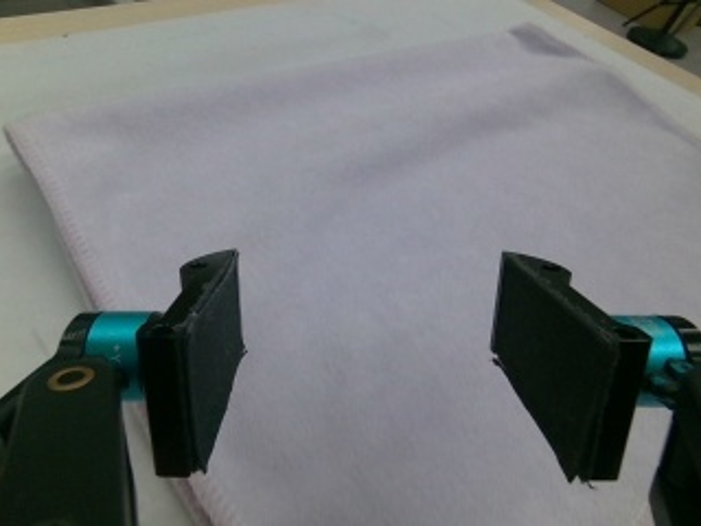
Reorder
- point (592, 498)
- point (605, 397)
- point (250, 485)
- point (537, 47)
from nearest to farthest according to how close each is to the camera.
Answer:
point (605, 397) < point (250, 485) < point (592, 498) < point (537, 47)

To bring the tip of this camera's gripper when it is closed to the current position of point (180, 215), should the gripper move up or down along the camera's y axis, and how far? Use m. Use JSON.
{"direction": "up", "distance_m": 0.028}

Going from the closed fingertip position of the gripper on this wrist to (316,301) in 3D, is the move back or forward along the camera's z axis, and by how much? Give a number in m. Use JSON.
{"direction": "forward", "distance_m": 0.072}

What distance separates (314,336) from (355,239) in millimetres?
54

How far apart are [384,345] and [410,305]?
2.3 centimetres

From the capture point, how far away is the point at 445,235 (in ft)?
0.74

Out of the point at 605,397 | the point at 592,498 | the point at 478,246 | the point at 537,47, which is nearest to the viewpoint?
the point at 605,397

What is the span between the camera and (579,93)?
0.35 meters

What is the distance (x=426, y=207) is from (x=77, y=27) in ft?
0.80

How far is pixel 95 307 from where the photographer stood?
0.535 feet

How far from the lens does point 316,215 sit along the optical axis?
0.711 ft

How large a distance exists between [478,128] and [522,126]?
33 millimetres

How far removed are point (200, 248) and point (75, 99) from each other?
0.12 meters

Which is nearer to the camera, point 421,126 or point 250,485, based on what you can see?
point 250,485

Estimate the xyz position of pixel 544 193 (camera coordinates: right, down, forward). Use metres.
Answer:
(0.104, -0.037, 0.263)

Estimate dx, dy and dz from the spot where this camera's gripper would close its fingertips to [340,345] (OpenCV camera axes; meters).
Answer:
(-0.007, 0.023, 0.062)

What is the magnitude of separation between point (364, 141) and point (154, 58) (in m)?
0.14

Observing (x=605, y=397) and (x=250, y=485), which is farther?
(x=250, y=485)

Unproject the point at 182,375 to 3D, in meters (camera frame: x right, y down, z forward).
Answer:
(-0.024, 0.016, 0.067)

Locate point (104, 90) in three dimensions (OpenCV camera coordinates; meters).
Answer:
(-0.131, -0.092, 0.245)

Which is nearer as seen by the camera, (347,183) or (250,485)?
(250,485)

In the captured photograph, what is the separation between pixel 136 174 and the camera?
0.21 metres

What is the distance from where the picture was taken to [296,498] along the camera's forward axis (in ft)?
0.46

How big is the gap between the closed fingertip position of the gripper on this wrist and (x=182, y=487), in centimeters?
7.8

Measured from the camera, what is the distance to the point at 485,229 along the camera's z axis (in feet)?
0.77

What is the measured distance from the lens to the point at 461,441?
0.16 metres

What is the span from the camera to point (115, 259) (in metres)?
0.18
